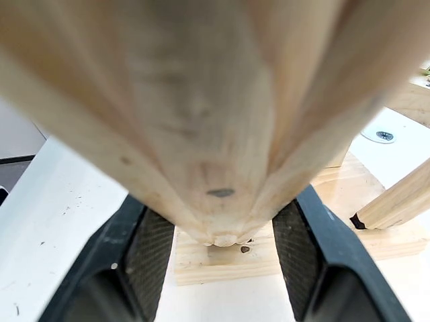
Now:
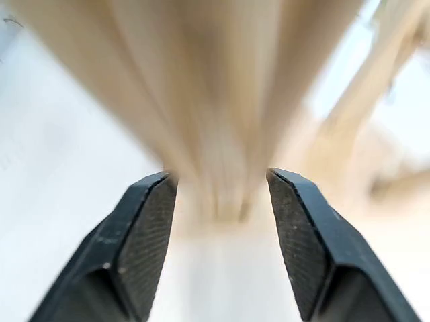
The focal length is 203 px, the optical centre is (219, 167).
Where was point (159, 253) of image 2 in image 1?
on the gripper
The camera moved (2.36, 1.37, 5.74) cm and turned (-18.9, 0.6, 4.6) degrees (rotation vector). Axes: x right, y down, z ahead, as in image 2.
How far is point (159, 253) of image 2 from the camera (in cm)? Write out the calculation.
In image 1: it moves with the camera, so can't triangulate
Depth by eye: about 7.8 cm
